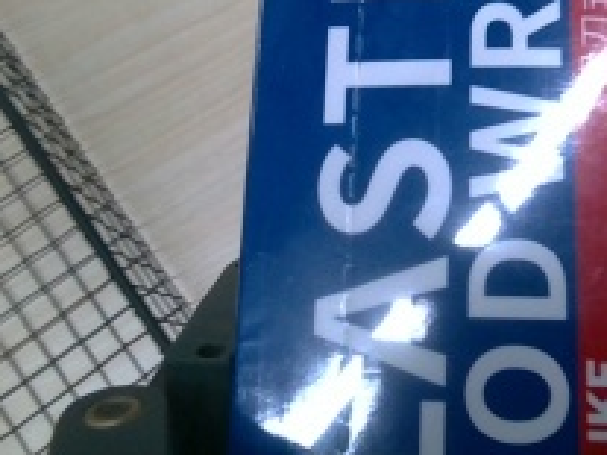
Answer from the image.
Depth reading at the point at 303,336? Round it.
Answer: 7 cm
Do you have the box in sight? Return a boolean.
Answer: true
